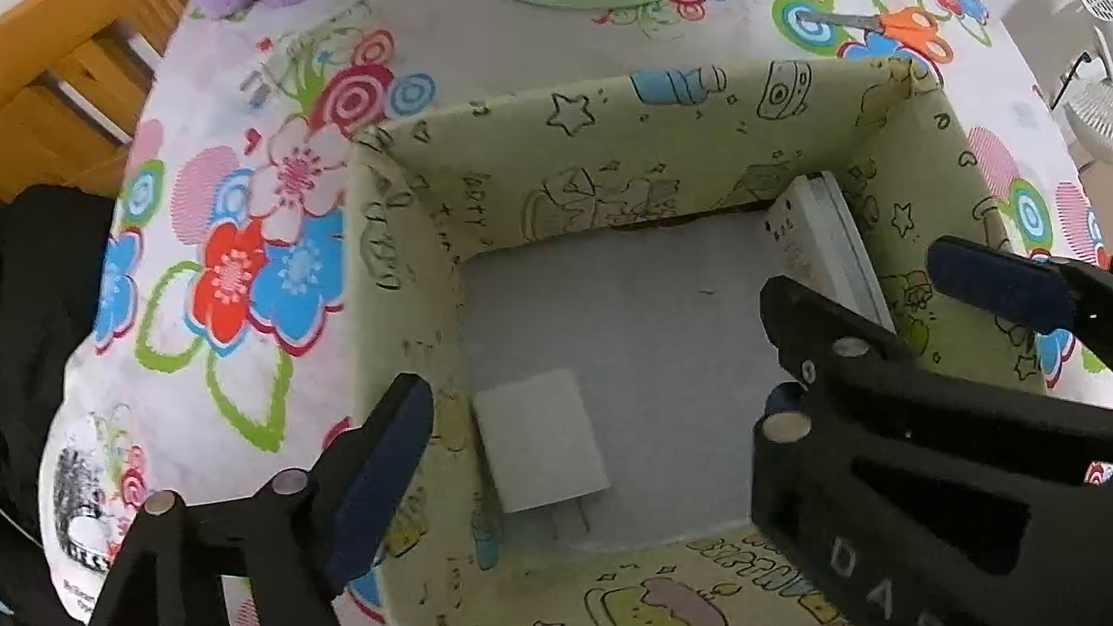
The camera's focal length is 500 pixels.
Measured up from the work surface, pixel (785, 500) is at 5.4 inches.
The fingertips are 3.0 inches off the work surface.
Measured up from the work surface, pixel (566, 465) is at 1.3 inches.
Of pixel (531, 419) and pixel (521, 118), pixel (521, 118) is higher.
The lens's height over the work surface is 8.3 inches.
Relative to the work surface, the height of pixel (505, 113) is 3.8 inches.
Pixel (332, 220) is 0.0 inches above the work surface.
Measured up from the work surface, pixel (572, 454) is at 1.3 inches.
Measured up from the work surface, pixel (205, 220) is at 0.0 inches.
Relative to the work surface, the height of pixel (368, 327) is 3.7 inches.
